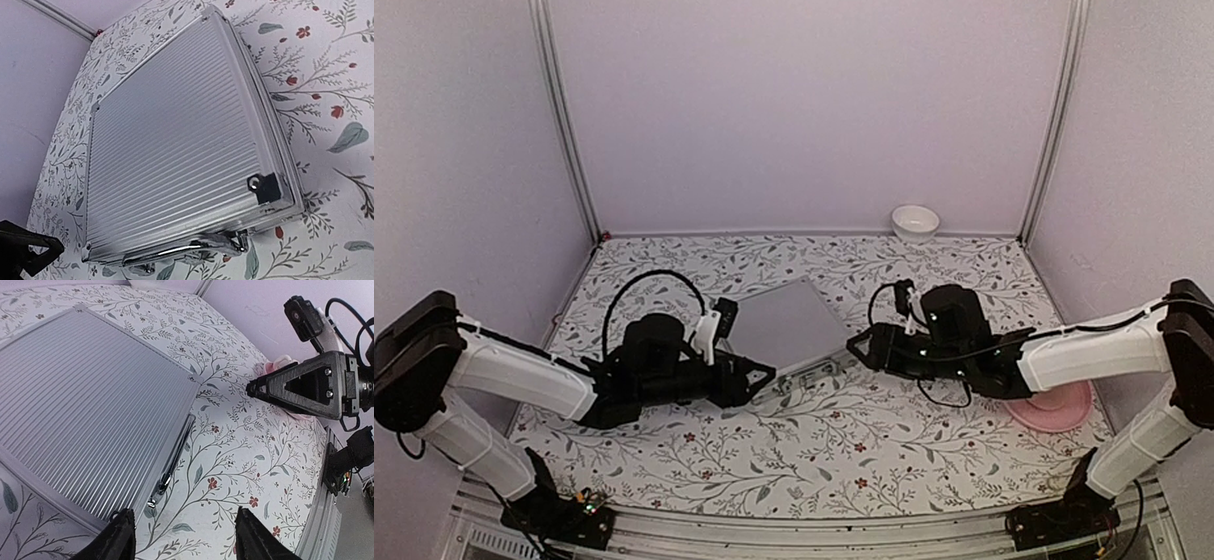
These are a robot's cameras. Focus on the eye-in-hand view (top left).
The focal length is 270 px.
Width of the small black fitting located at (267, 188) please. 1.5 centimetres
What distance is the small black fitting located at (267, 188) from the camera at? 13.8 centimetres
